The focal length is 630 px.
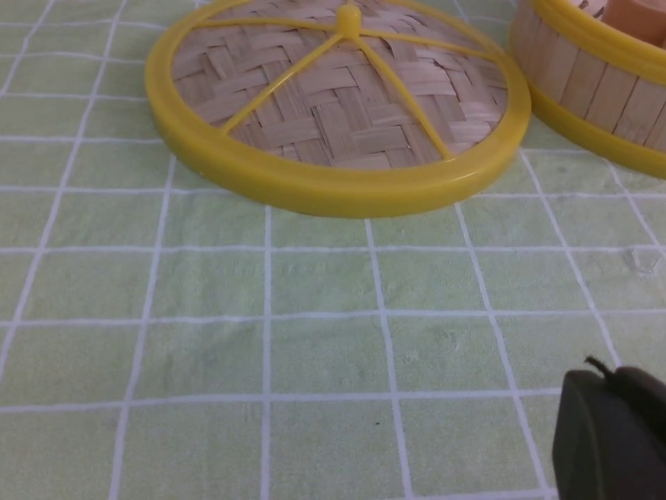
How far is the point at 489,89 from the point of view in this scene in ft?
1.170

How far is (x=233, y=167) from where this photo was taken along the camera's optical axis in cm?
29.8

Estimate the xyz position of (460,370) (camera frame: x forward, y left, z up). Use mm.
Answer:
(245, -50, -48)

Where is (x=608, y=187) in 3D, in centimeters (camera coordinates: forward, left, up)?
(33.6, -15.0, 3.4)

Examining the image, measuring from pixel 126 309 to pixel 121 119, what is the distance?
0.434ft

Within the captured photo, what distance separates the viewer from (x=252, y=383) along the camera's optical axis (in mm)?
233

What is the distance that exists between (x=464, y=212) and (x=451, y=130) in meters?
0.045

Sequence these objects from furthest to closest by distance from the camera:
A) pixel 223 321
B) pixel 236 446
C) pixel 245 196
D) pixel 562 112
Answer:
pixel 562 112 → pixel 245 196 → pixel 223 321 → pixel 236 446

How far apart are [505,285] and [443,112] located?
105 millimetres

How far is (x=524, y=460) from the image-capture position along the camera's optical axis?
0.220 meters

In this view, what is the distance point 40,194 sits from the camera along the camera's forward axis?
0.296 meters

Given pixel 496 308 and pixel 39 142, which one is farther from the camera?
pixel 39 142

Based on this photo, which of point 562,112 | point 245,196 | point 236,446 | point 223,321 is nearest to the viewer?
point 236,446

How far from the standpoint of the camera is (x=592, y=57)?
0.332m

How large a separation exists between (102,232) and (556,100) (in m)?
0.258

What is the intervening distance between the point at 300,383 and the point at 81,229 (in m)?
0.124

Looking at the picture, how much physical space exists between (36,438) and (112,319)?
2.06 inches

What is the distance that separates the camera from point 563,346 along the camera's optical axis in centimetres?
25.8

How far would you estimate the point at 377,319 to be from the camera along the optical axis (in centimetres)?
25.9

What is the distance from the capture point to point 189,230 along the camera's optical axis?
0.287 metres

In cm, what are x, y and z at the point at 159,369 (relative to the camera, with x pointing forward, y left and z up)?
(23.5, 6.4, -4.4)

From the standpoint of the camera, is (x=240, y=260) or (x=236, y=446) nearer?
(x=236, y=446)
